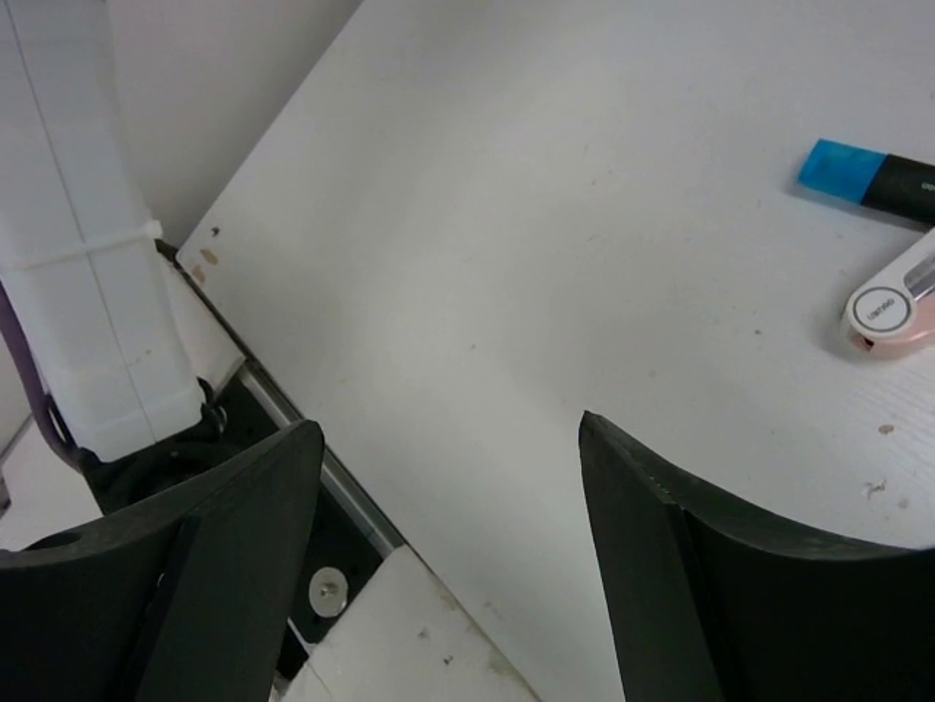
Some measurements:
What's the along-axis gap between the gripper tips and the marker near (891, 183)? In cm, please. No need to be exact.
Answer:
roughly 15 cm
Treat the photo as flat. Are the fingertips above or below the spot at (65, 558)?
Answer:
above
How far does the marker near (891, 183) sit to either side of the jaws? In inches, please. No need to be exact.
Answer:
right: 8 in
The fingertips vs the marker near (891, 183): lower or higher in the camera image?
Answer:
lower
